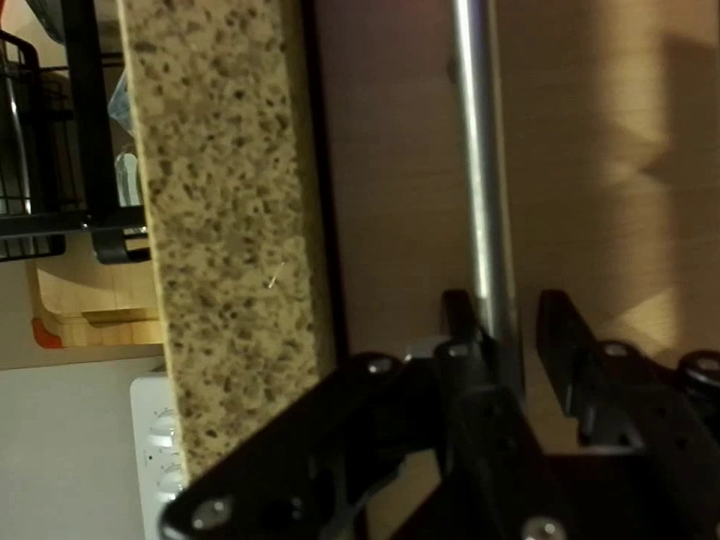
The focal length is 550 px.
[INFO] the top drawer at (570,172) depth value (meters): 0.166
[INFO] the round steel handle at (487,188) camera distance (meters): 0.135
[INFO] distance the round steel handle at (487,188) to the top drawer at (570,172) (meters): 0.046
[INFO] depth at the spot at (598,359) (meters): 0.120
